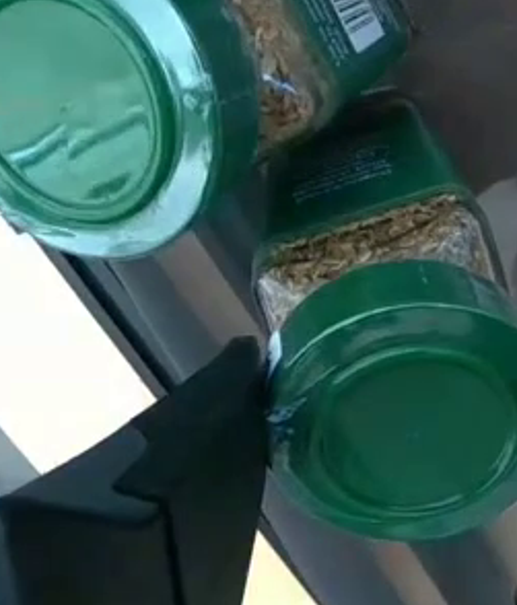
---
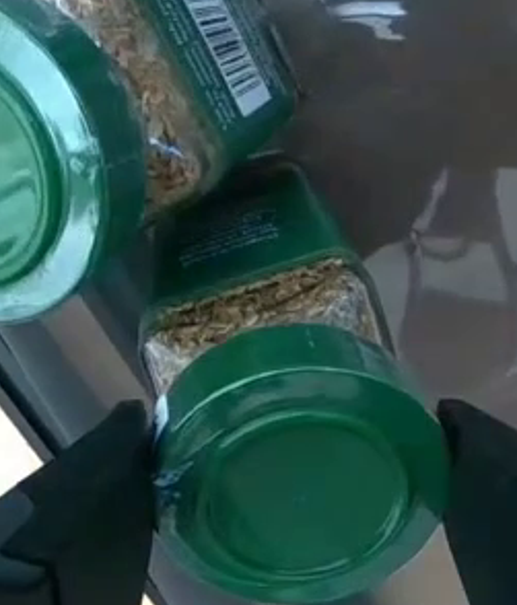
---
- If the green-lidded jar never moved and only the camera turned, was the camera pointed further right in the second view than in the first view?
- Yes.
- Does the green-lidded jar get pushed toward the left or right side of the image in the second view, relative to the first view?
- Left.
